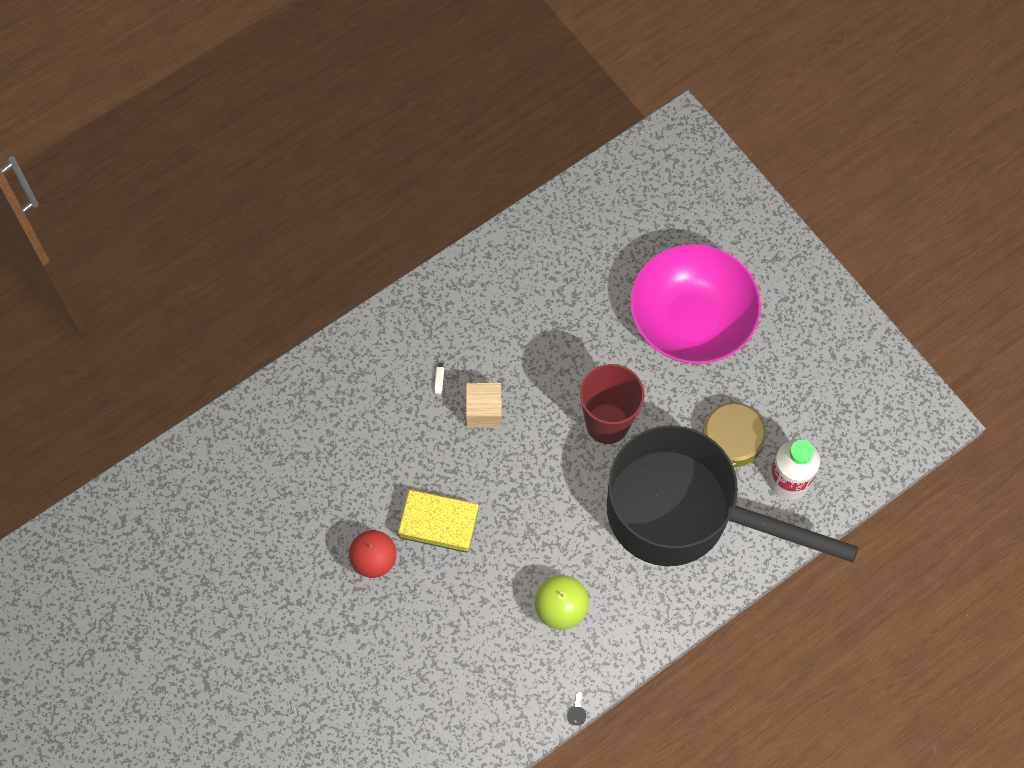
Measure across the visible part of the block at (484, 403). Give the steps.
Real size ≈ 6.1 cm
Opposite edges: (484, 383), (484, 427)
Size in pixels = 427 - 383 = 44 px
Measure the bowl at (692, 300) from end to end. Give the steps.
Real size ≈ 17.9 cm
Opposite edges: (651, 259), (740, 348)
Size in pixels = √((740 - 651)² + (348 - 259)²) = 126 px
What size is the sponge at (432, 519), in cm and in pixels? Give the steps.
Real size ≈ 9.7 cm
Opposite edges: (402, 513), (473, 528)
Size in pixels = √((473 - 402)² + (528 - 513)²) = 73 px
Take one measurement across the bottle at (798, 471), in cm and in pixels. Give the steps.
Real size ≈ 5.6 cm
Opposite edges: (774, 459), (812, 478)
Size in pixels = √((812 - 774)² + (478 - 459)²) = 42 px
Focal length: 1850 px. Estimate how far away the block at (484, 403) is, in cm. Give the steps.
Depth = focal length · real size / size in pixels = 1850 · 6.1 / 44 = 256.5 cm
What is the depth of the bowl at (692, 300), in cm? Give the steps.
Depth = focal length · real size / size in pixels = 1850 · 17.9 / 126 = 262.8 cm
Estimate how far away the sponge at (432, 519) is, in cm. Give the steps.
Depth = focal length · real size / size in pixels = 1850 · 9.7 / 73 = 245.8 cm
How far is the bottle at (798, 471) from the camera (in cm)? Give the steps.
Depth = focal length · real size / size in pixels = 1850 · 5.6 / 42 = 246.7 cm
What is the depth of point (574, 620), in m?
2.406
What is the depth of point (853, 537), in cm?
333.2
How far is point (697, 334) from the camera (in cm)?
260.4
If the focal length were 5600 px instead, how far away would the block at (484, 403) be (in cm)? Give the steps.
Depth = focal length · real size / size in pixels = 5600 · 6.1 / 44 = 776.4 cm
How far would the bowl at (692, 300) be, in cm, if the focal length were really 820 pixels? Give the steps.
Depth = focal length · real size / size in pixels = 820 · 17.9 / 126 = 116.5 cm
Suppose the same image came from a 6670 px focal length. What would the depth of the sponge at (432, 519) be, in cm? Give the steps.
Depth = focal length · real size / size in pixels = 6670 · 9.7 / 73 = 886.3 cm
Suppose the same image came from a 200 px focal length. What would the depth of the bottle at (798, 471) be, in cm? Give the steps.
Depth = focal length · real size / size in pixels = 200 · 5.6 / 42 = 26.7 cm
